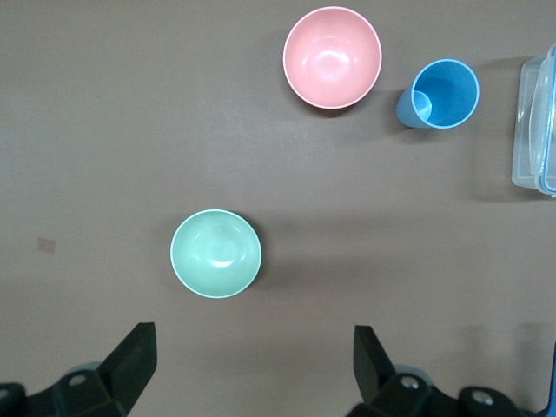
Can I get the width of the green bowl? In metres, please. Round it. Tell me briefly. Close to 0.14 m.
